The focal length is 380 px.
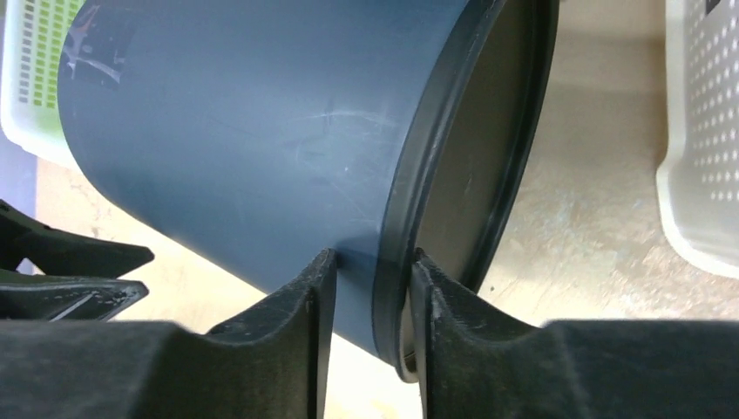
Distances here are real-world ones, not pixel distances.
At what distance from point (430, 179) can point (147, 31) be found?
13.8cm

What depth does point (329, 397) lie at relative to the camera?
41.9 centimetres

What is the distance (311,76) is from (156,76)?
7.6 centimetres

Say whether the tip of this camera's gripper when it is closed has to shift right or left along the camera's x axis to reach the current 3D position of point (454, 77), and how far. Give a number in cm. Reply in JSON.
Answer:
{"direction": "right", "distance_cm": 2.4}

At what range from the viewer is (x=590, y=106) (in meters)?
0.303

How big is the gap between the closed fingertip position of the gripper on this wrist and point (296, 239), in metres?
0.030

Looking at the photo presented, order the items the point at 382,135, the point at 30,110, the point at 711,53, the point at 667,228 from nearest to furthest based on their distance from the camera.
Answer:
the point at 382,135 < the point at 711,53 < the point at 667,228 < the point at 30,110

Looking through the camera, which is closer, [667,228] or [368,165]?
[368,165]

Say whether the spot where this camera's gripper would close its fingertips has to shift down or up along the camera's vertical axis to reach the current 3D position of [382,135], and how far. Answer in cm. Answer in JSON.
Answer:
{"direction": "up", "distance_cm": 4.0}

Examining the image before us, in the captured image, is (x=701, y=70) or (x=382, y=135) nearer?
(x=382, y=135)

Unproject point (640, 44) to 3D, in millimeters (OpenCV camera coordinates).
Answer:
(205, -132, 287)

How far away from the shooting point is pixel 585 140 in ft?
1.002

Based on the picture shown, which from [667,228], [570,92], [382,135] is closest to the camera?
[382,135]

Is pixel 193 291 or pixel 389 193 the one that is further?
pixel 193 291

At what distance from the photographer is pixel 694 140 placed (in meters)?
0.233

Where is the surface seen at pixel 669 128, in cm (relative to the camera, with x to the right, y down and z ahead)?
(20.0, -5.8, 25.3)

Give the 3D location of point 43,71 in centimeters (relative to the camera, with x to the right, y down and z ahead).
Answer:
(-44.8, -19.3, 49.8)

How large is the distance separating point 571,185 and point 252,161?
10.66 inches

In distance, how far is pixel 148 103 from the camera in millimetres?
157

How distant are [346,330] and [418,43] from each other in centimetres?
10.8

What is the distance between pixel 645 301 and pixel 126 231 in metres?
0.647

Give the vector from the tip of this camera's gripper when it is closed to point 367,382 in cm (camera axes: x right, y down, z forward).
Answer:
(-0.8, 16.2, 24.9)

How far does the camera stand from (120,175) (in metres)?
0.180

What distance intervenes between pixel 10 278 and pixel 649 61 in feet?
1.596

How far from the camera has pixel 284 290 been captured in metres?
0.099

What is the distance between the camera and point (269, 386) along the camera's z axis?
60 mm

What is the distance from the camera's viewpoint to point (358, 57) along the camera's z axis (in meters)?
0.120
